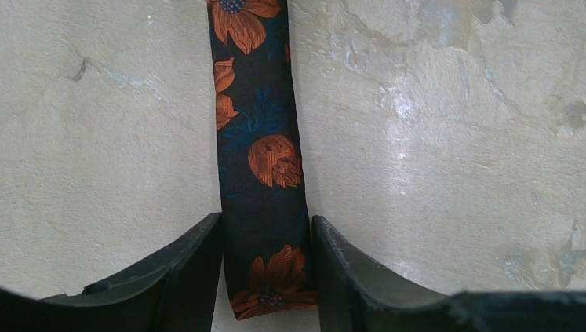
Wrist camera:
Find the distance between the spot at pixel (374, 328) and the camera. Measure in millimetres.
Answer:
54
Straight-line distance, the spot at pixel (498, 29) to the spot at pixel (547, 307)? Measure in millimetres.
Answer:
167
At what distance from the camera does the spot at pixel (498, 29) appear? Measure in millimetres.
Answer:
161
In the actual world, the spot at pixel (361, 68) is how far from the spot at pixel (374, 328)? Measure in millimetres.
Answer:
128
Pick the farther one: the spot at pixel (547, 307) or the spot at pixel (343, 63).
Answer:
spot at pixel (343, 63)
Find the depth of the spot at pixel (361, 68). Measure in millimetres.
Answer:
158
